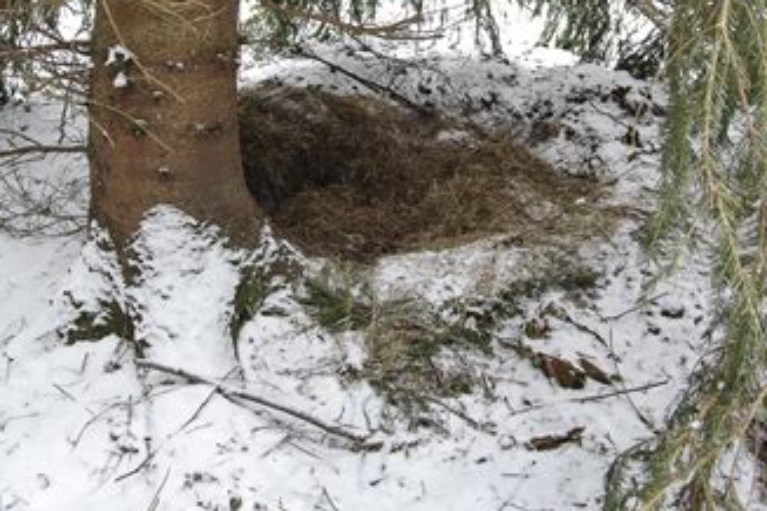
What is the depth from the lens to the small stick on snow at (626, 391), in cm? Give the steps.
Edge pixels: (571, 401), (670, 381)
Physical size across the line of sight ~ 35.7 cm
Size in pixels = sqrt((670 - 571)**2 + (401 - 381)**2) = 101 px
Focal length ~ 910 px
Distance = focal length * physical size / size in pixels = 910 * 35.7 / 101 = 321.7 cm
